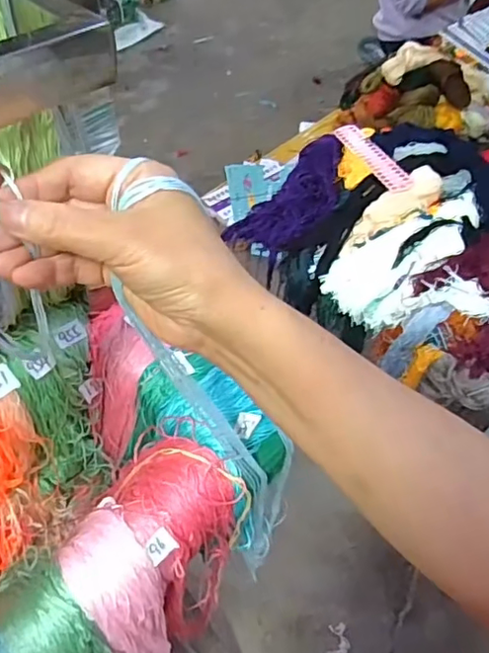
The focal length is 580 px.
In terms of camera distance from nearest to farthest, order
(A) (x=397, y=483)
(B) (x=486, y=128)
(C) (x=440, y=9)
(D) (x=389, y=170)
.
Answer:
(A) (x=397, y=483) < (D) (x=389, y=170) < (B) (x=486, y=128) < (C) (x=440, y=9)

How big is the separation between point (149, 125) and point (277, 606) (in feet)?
5.987

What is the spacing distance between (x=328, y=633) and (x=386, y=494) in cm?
110.3

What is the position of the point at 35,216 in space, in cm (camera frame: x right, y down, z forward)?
(-10.1, -5.3, 27.1)

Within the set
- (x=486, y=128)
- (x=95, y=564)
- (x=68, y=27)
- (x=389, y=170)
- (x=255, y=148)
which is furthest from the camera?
(x=255, y=148)

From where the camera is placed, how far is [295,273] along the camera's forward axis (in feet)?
3.731

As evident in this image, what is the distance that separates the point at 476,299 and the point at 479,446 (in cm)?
74.6

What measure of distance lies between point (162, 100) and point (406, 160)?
5.078ft

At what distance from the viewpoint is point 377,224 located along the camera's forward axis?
3.725 feet

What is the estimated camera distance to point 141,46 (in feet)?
8.665

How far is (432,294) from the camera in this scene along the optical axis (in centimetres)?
103.1

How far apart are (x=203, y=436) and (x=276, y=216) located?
2.747ft

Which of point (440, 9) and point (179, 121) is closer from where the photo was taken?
point (440, 9)

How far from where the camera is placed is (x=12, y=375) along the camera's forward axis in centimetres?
47.2

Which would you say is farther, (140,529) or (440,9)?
(440,9)

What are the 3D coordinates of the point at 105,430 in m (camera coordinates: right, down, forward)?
(-0.130, 0.096, 0.539)

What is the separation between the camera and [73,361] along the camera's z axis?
497 mm

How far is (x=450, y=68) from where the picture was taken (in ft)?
4.375

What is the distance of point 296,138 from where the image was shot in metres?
1.437

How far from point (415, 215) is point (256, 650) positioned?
3.086ft

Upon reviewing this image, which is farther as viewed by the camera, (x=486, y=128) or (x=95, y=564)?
(x=486, y=128)

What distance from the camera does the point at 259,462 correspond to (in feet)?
1.487

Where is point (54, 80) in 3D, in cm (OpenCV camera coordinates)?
(-9.0, -11.6, 26.3)
